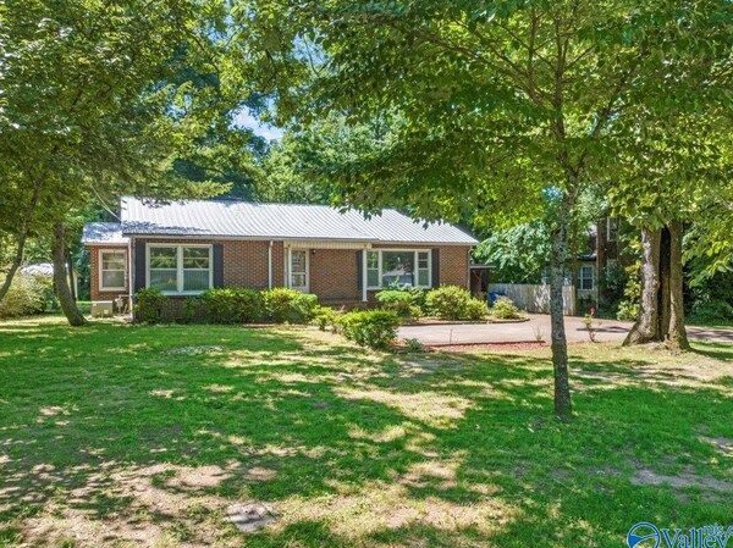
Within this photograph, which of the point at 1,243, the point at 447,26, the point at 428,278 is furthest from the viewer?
the point at 428,278

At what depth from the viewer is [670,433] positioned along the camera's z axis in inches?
209

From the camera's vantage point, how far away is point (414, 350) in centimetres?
1084

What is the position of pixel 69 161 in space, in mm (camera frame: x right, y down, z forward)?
(-2982, -1126, 5154)

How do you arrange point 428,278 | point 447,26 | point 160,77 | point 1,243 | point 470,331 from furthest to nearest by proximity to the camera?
point 428,278 > point 470,331 > point 1,243 > point 160,77 > point 447,26

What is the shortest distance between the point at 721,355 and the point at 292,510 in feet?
36.0

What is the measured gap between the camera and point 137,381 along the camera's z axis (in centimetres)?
755

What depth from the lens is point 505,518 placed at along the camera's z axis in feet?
11.2

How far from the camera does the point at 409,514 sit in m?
3.45

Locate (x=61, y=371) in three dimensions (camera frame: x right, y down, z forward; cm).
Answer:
(-493, 158, 831)

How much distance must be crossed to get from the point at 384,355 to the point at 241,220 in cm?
1084

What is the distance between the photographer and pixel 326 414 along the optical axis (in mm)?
5876

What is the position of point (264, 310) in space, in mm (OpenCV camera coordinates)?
(-3293, 1184, 16630)

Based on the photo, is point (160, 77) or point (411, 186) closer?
point (411, 186)

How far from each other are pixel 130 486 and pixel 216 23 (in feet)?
23.4

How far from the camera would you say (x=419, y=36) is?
16.3 feet

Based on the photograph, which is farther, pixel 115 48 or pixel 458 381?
pixel 458 381

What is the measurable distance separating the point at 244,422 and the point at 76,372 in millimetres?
4278

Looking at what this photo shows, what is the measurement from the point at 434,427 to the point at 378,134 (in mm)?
27500

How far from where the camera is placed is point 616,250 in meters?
24.3

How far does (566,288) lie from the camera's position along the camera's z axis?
23971mm

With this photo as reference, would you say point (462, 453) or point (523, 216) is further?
point (523, 216)

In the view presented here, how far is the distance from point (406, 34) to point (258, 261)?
13874 mm
